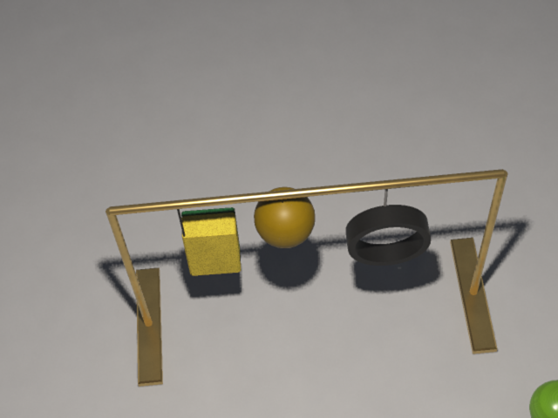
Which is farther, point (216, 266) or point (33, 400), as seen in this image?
point (33, 400)

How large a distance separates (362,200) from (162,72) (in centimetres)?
36.9

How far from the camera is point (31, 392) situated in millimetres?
1280

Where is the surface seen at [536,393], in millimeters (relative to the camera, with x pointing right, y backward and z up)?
(299, -1204, -214)

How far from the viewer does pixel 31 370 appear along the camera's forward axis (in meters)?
1.295

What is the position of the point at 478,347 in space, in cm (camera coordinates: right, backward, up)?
(24.4, -127.3, -16.9)

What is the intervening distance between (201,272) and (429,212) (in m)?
0.353

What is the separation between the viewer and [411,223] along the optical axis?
1112mm

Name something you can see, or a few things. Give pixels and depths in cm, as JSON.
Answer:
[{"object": "ball", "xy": [284, 220], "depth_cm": 109.2}]

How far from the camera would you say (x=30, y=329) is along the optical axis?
1.325 m

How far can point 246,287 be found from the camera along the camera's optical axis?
134.4 cm

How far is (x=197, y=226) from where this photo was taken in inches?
44.93

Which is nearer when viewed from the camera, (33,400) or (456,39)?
(33,400)

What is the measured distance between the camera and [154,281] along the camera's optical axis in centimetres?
134.1

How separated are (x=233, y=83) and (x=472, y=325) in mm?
508

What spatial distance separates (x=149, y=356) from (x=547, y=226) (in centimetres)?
54.6

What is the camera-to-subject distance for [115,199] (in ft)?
4.674
